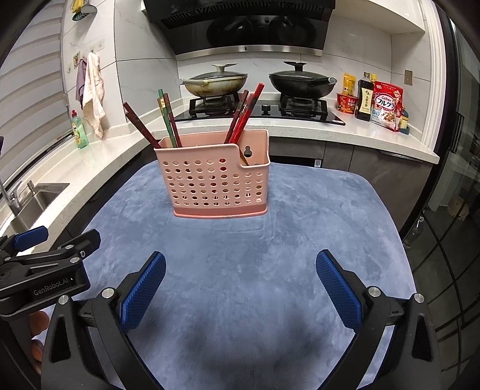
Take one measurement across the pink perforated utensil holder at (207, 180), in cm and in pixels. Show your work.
Real span: about 16.0 cm
Opposite edges: (210, 132), (215, 218)
Span in pixels = sqrt((215 - 210)^2 + (218 - 132)^2) = 86 px
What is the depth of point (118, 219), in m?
0.352
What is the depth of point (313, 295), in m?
0.224
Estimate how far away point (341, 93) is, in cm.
87.8
